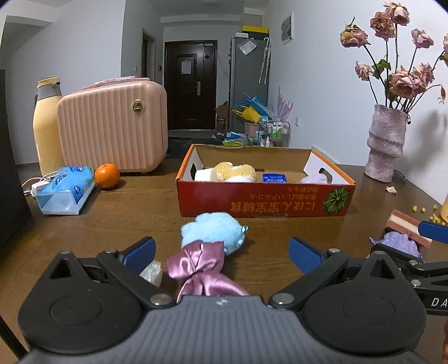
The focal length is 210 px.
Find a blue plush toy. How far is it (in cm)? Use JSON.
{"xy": [214, 231], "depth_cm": 27.1}
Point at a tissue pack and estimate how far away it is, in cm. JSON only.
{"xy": [67, 189], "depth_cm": 32.0}
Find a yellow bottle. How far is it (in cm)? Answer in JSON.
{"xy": [48, 123], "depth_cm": 43.0}
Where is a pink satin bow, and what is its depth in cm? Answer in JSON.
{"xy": [200, 262], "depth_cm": 21.0}
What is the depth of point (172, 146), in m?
1.317
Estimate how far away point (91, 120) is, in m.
0.431
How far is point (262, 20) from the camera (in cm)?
273.4
